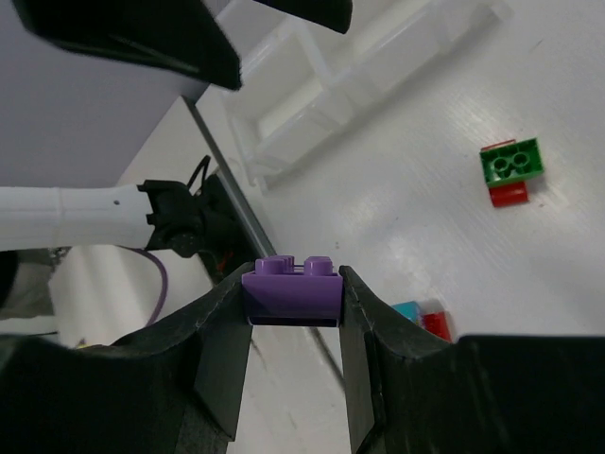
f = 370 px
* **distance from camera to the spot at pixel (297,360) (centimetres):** 47
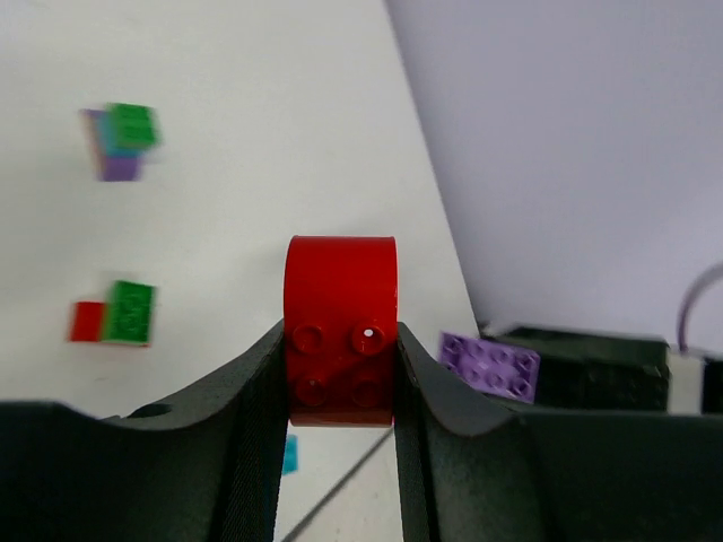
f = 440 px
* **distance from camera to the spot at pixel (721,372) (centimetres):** 28
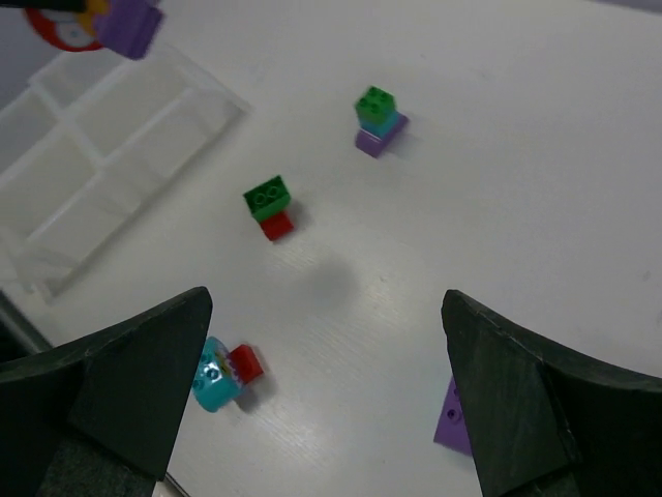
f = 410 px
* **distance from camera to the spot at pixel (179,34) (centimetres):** 65
